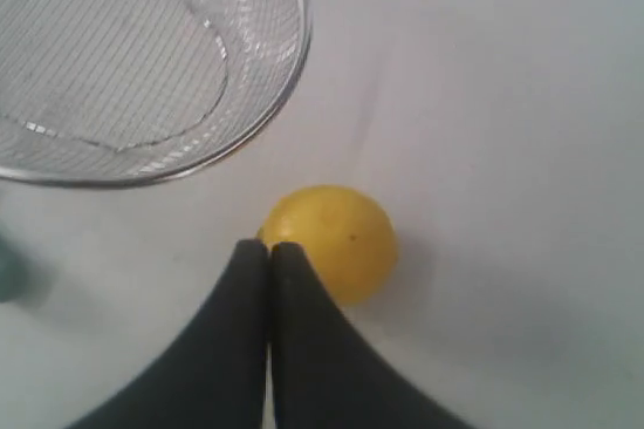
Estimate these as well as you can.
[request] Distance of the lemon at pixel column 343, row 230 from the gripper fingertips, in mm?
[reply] It's 144 millimeters.
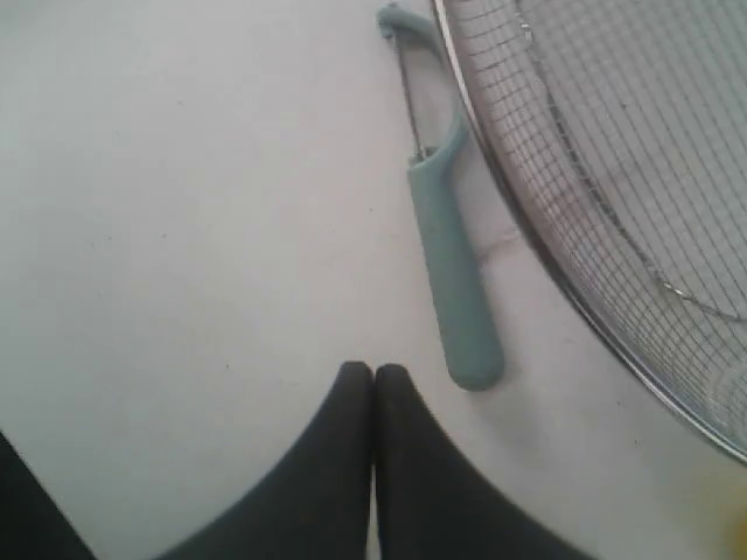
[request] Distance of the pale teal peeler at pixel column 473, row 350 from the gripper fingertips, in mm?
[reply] It's 122 millimeters.
